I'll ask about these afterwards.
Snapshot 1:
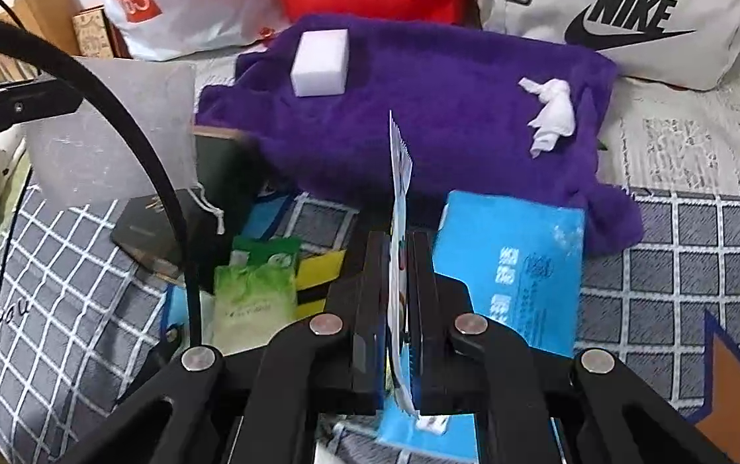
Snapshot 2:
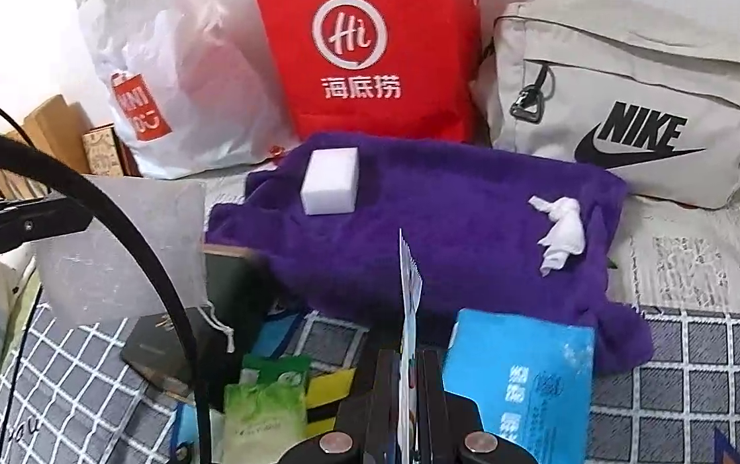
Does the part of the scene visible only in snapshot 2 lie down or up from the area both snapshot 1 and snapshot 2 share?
up
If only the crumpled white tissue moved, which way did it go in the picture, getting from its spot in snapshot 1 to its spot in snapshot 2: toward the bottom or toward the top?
toward the bottom
